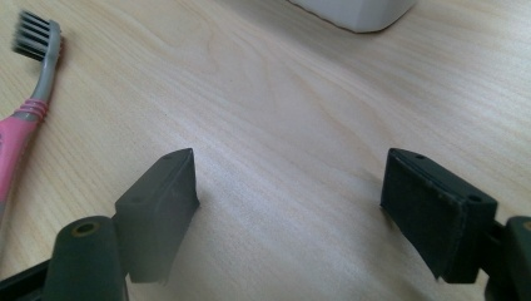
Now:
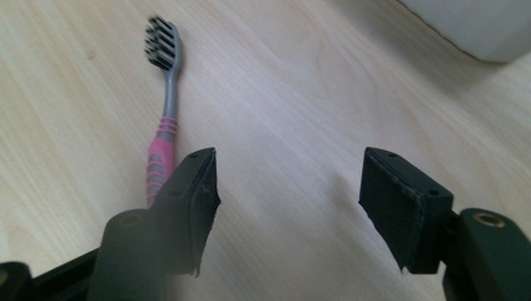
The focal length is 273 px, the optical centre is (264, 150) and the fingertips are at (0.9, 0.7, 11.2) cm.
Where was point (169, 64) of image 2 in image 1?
[42, 53]
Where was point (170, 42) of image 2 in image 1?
[44, 33]
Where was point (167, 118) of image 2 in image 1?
[34, 100]
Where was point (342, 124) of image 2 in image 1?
[232, 94]
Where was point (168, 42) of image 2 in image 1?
[41, 33]
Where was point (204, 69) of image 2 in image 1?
[92, 60]
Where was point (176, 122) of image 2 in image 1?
[46, 105]
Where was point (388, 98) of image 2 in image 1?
[277, 68]
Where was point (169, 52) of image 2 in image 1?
[42, 41]
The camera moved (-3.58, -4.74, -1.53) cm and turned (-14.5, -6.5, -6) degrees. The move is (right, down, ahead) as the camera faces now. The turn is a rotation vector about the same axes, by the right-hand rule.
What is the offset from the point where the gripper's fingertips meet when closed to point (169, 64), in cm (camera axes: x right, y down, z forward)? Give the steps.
Match in image 1: (42, 53)
Lens distortion: small
Corrected for the turn = (42, 53) rotated by (14.5, 6.5, 6) degrees = (78, -45)
Disparity in y = -45 − 64 = -109 px
Pixels from centre = -45 − 150 = -195 px
Depth = (focal length × move down − pixels from centre × move ahead) / disparity = (273 × (-4.74) − (-195) × (-1.53)) / (-109) = (-1294.02 − 298.35) / (-109) = -1592.37 / (-109) = 14.6 cm
Right of the camera = (x − centre x) × depth / focal length = (169 − 264) × 14.6 / 273 = -5.1 cm
Down from the camera = (y − centre y) × depth / focal length = (64 − 150) × 14.6 / 273 = -4.6 cm
Offset = (right, down, depth) − fingertips = (-5.1, -4.6, 14.6) − (0.9, 0.7, 11.2) = (-6.0, -5.3, 3.4) cm
Between the fingers? no
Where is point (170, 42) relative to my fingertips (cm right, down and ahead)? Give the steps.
Match in image 1: (44, 33)
Lens distortion: small
Corrected for the turn = (44, 33) rotated by (14.5, 6.5, 6) degrees = (78, -70)
Disparity in y = -70 − 42 = -112 px
Pixels from centre = -70 − 150 = -220 px
Depth = (focal length × move down − pixels from centre × move ahead) / disparity = (273 × (-4.74) − (-220) × (-1.53)) / (-112) = (-1294.02 − 336.6) / (-112) = -1630.62 / (-112) = 14.6 cm
Right of the camera = (x − centre x) × depth / focal length = (170 − 264) × 14.6 / 273 = -5.0 cm
Down from the camera = (y − centre y) × depth / focal length = (42 − 150) × 14.6 / 273 = -5.8 cm
Offset = (right, down, depth) − fingertips = (-5.0, -5.8, 14.6) − (0.9, 0.7, 11.2) = (-5.9, -6.5, 3.4) cm
Between the fingers? no
